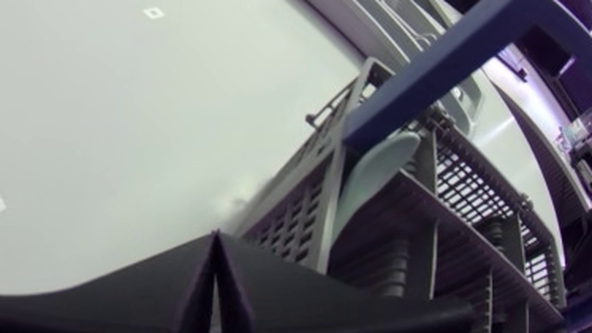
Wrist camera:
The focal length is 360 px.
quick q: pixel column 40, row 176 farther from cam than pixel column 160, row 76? no
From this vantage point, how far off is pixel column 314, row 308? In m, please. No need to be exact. Somewhere near 0.05 m.
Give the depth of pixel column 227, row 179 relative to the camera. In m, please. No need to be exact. Maybe 0.25 m.
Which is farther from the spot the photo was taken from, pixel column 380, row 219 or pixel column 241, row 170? Pixel column 241, row 170 is further.
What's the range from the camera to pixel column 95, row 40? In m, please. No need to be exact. I'd say 0.24 m.
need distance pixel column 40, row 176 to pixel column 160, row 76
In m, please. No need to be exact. Somewhere around 0.13 m.
